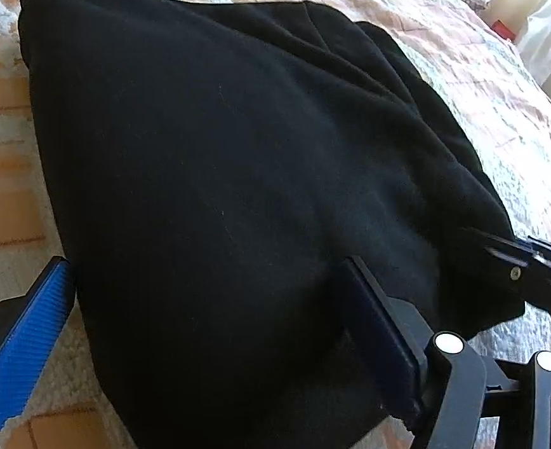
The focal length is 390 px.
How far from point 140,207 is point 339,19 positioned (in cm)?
17.2

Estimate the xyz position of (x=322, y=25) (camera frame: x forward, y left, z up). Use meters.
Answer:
(0.202, -0.030, 0.111)

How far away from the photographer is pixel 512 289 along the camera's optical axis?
0.489 feet

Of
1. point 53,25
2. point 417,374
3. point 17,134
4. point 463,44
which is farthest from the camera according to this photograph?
point 463,44

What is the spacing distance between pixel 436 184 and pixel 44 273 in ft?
0.506

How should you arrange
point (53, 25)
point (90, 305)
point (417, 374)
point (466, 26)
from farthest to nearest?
point (466, 26) > point (53, 25) > point (90, 305) > point (417, 374)

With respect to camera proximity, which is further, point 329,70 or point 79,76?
point 329,70

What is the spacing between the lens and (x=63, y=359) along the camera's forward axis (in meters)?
0.128

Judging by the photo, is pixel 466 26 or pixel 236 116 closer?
pixel 236 116

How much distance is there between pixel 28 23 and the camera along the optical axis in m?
0.137

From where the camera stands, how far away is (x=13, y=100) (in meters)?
0.163

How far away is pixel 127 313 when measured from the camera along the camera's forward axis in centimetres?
10.3

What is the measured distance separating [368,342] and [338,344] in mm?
22

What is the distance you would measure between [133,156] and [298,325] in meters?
0.072

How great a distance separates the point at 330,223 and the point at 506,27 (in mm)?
1766

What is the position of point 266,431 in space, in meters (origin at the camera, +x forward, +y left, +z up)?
(0.101, 0.000, -0.059)

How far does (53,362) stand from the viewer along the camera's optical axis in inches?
4.96

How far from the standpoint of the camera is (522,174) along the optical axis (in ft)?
1.027

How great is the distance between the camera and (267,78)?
0.154 metres

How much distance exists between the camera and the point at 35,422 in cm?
11.2

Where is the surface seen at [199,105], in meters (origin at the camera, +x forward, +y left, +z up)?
(0.132, 0.027, 0.042)

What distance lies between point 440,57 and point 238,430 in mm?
389
